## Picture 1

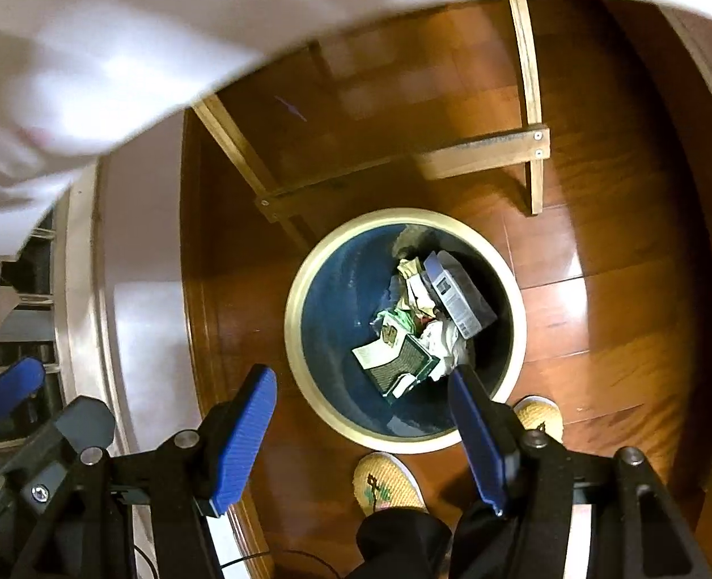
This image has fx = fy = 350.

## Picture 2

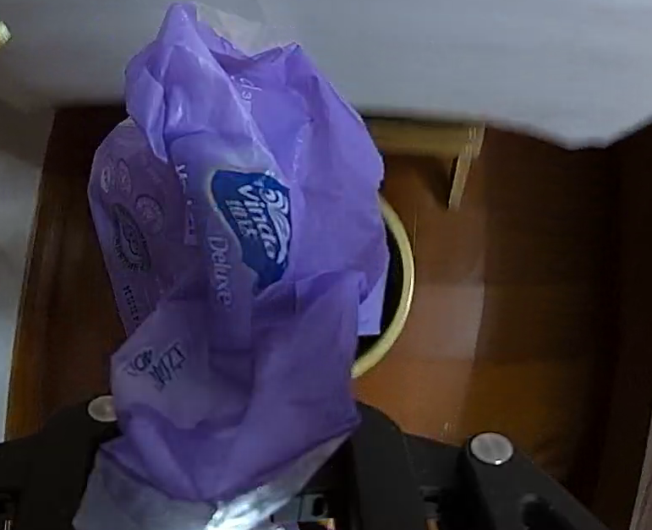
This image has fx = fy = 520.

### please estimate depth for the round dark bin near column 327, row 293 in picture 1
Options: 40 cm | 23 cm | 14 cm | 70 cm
40 cm

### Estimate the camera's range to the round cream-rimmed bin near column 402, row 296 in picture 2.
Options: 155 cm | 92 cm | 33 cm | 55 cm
55 cm

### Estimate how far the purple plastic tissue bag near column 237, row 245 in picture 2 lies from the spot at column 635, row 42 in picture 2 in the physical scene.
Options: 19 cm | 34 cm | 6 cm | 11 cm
19 cm

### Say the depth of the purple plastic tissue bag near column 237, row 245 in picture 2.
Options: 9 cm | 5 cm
9 cm

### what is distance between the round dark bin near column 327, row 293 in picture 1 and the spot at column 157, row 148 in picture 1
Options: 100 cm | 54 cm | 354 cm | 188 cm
54 cm

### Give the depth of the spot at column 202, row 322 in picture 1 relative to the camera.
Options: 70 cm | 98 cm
70 cm

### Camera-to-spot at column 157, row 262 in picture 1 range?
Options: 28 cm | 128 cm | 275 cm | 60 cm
60 cm

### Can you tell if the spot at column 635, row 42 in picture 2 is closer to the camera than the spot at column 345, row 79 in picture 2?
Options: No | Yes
Yes

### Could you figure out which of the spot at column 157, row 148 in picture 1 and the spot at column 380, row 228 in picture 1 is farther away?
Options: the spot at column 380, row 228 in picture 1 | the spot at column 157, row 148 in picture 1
the spot at column 157, row 148 in picture 1

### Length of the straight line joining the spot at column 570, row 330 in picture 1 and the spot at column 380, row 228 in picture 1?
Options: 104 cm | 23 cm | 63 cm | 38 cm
38 cm

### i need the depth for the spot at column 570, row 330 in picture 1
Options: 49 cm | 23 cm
49 cm

